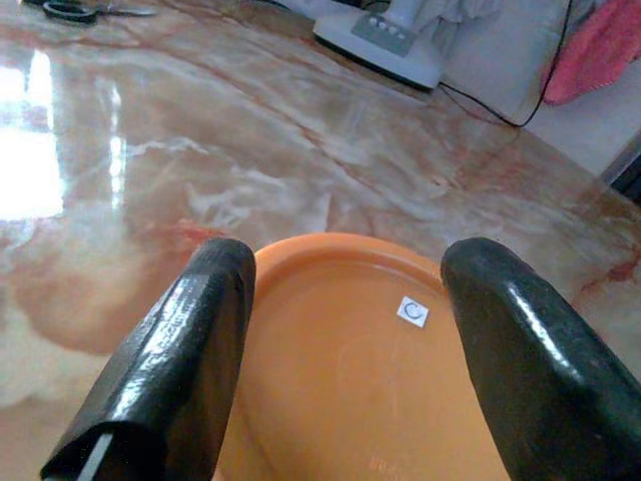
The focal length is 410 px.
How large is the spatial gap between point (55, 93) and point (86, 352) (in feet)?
0.69

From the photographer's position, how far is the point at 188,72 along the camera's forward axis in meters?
0.38

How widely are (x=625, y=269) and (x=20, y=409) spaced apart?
50.2cm

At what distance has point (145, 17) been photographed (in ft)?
1.48

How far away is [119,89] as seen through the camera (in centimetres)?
31.2

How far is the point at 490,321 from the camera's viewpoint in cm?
7.9

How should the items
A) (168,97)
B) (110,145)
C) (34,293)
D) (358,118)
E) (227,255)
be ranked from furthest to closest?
(358,118) → (168,97) → (110,145) → (34,293) → (227,255)

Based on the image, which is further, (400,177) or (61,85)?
(400,177)

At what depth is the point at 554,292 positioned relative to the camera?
7.4 centimetres

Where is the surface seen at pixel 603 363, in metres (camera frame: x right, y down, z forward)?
(0.042, 0.019, 0.060)

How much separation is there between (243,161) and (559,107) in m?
0.71

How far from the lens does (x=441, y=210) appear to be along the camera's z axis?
1.175 ft

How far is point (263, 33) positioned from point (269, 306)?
53.9 centimetres

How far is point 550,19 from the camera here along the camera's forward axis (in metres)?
0.75

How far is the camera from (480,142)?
1.840 ft

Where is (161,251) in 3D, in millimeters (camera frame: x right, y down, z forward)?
(-83, 6, 206)

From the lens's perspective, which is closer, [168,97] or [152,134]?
[152,134]

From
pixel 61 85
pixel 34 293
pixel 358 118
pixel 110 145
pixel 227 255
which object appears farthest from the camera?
pixel 358 118

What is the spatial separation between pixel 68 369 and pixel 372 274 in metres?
0.12

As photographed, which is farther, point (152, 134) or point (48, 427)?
point (152, 134)

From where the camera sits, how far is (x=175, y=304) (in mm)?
68

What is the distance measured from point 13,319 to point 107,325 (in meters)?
0.03

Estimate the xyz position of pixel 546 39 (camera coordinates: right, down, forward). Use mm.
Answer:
(421, -379, 758)
